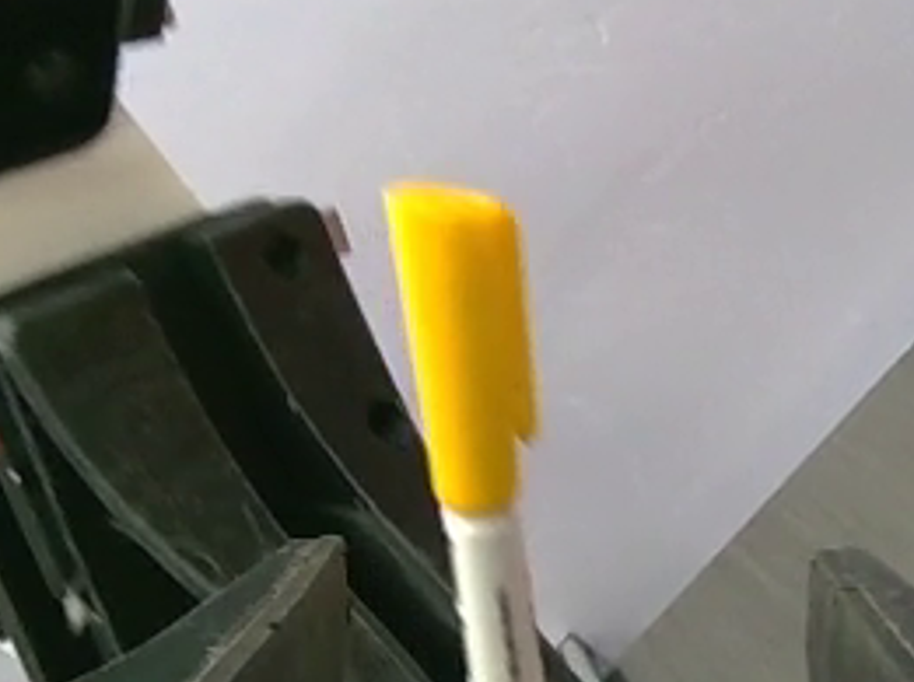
Okay, and how long is the yellow cap at pixel x=453, y=236, in metres? Leave out the unit.
Answer: 0.042
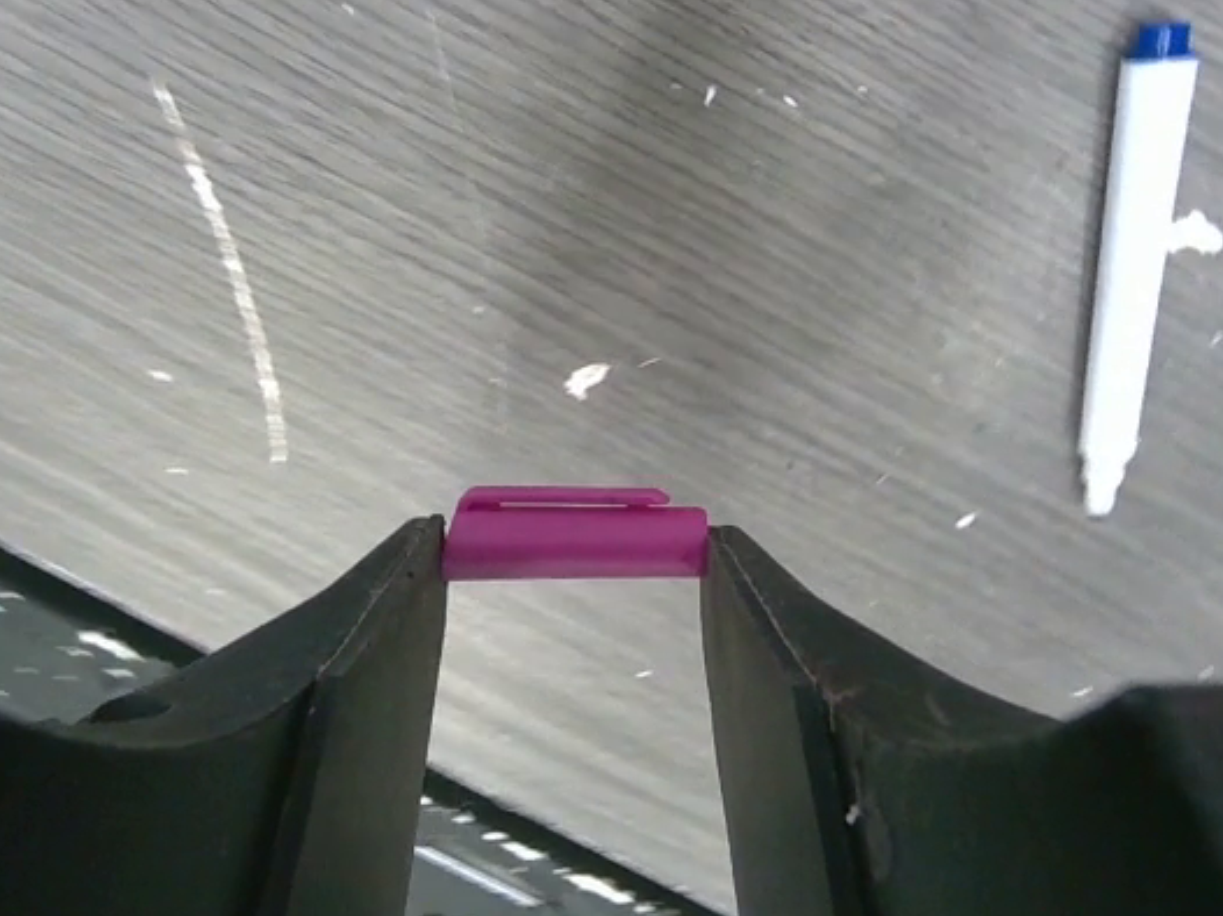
Okay, and how long is the white pen at pixel x=1154, y=91, in metres? Leave out the unit.
Answer: 0.084
